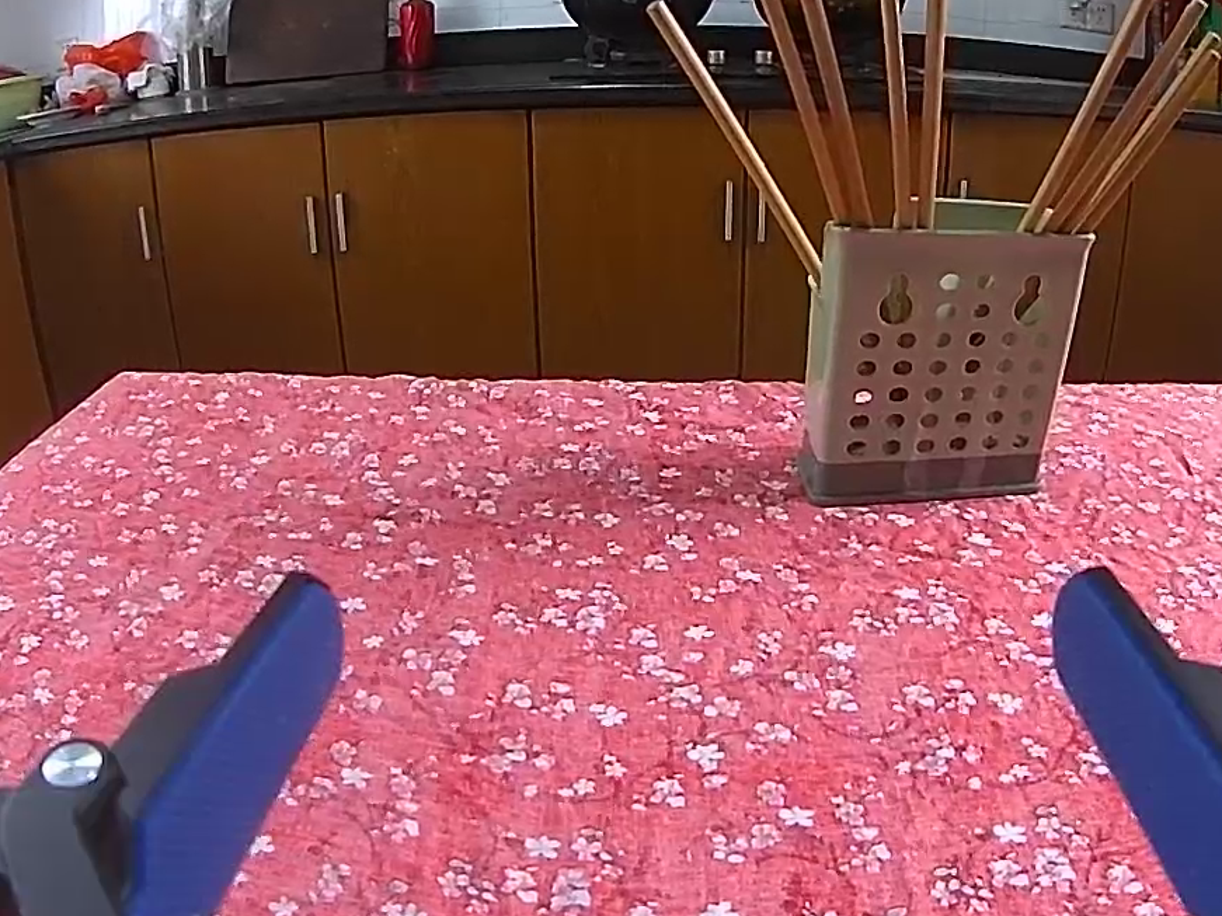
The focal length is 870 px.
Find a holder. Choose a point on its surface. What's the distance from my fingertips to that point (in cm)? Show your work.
Where the fingertips would meet: at (699, 568), depth ≈ 13.1 cm
Holder: at (942, 335), depth ≈ 39.4 cm
Forward = object depth - fingertip depth = 39.4 - 13.1 = 26.3 cm
Right of the fingertips ≈ 11.3 cm
Down from the fingertips ≈ -3.8 cm
Distance = √(forward² + right² + down²) = √(26.3² + 11.3² + (-3.8)²) = 28.9 cm
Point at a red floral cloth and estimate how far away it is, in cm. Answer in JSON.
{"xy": [700, 861], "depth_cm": 22.1}
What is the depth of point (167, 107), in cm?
152.2
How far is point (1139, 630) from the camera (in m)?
0.091
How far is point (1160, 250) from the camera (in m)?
1.602
